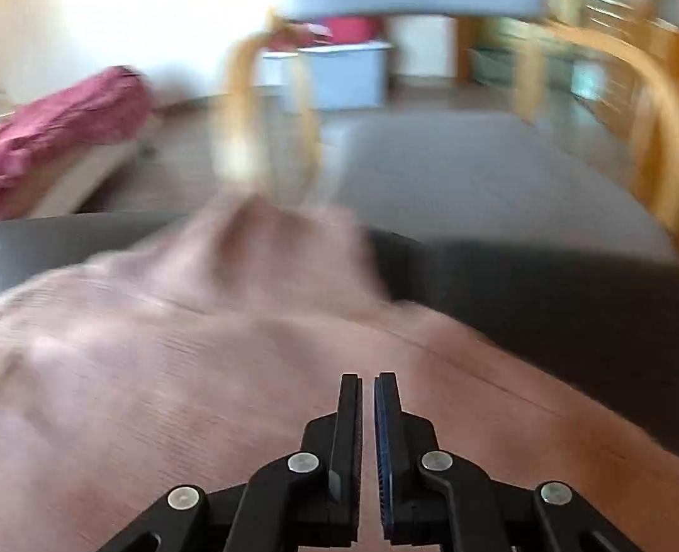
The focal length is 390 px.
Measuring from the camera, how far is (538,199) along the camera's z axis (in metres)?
0.393

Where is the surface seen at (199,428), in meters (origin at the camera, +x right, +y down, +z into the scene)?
(-0.058, 0.062, 0.143)

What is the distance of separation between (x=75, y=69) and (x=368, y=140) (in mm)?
2725

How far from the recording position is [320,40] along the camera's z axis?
1592mm

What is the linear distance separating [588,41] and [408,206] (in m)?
0.394

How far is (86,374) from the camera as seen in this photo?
0.169 metres

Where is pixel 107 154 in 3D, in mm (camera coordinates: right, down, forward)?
(-1030, -537, 1427)

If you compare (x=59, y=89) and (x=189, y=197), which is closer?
(x=189, y=197)

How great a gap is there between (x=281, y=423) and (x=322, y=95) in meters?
1.953

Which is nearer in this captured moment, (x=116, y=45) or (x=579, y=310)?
(x=579, y=310)

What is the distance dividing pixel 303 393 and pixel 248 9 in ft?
7.660

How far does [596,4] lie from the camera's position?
1.319 metres

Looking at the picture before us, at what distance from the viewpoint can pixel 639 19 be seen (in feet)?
3.131

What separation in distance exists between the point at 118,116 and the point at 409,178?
1.575 m

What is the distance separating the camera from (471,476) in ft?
0.220

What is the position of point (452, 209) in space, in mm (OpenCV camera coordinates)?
(120, -71, 396)

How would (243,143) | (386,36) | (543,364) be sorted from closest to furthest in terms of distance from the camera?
(543,364) < (243,143) < (386,36)

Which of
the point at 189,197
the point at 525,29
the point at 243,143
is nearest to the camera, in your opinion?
the point at 243,143

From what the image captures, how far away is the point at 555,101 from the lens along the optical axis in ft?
5.994

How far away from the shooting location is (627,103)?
1184 millimetres

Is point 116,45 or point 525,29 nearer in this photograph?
point 525,29

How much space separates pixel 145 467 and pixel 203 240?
0.138 meters

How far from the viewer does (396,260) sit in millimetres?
231
